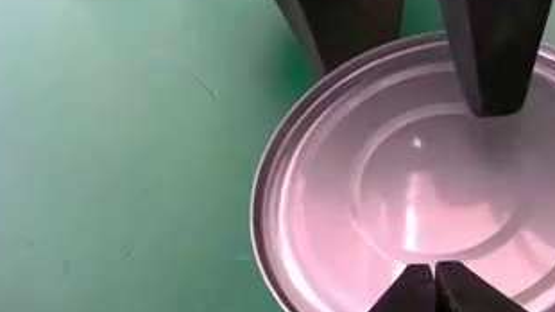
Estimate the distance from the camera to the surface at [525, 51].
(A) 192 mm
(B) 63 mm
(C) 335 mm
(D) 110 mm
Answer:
(D)
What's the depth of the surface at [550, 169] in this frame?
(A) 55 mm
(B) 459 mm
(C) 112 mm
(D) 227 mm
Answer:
(C)
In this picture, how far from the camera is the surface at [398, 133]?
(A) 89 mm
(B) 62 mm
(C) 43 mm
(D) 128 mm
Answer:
(D)
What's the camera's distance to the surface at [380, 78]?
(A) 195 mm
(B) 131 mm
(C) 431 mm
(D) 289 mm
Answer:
(B)
